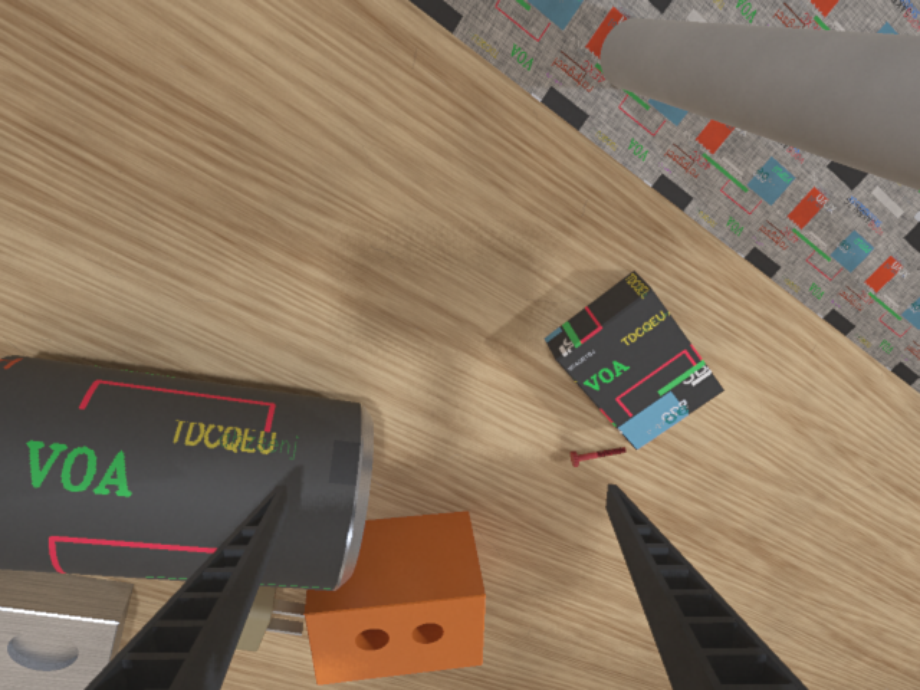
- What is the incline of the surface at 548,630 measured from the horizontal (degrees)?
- Approximately 0 degrees.
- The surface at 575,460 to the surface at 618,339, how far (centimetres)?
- Approximately 6.7 cm.
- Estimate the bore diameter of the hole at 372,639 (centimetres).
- Approximately 1.4 cm.
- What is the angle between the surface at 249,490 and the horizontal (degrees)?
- Approximately 37 degrees.
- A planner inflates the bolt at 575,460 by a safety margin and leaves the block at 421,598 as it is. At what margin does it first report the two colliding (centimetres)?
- Approximately 5.2 cm.
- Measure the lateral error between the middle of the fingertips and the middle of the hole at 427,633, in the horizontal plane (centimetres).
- Approximately 10.5 cm.
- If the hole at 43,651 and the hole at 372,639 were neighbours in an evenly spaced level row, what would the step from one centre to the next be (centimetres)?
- Approximately 14.1 cm.
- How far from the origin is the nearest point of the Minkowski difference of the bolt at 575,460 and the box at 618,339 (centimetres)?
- Approximately 0.9 cm.
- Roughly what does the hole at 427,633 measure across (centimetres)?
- Approximately 1.3 cm.
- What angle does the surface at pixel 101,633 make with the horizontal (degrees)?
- Approximately 0 degrees.
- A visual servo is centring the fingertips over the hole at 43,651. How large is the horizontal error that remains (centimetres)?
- Approximately 20.7 cm.
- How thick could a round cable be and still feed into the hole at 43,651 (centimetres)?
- Approximately 2.7 cm.
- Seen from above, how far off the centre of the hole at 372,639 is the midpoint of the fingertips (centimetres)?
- Approximately 10.8 cm.
